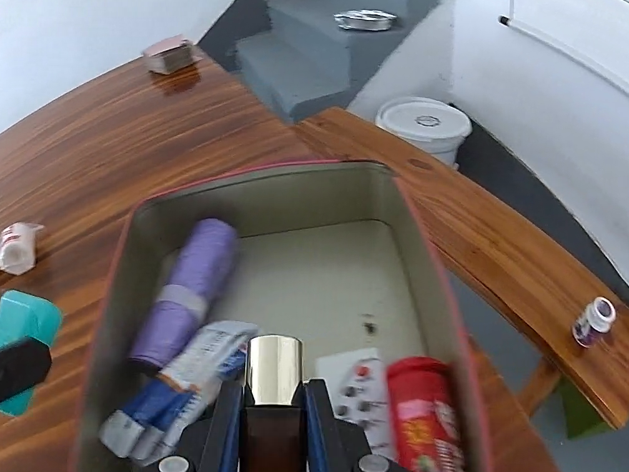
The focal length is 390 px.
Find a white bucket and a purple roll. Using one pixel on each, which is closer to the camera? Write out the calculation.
White bucket: at (435, 127), depth ≈ 104.3 cm
Purple roll: at (203, 266), depth ≈ 23.8 cm
Depths: 23.8 < 104.3
Answer: purple roll
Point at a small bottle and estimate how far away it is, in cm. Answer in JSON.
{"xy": [595, 319], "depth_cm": 41.6}
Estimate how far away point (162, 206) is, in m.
0.253
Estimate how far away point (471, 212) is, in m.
0.665
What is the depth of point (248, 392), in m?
0.114
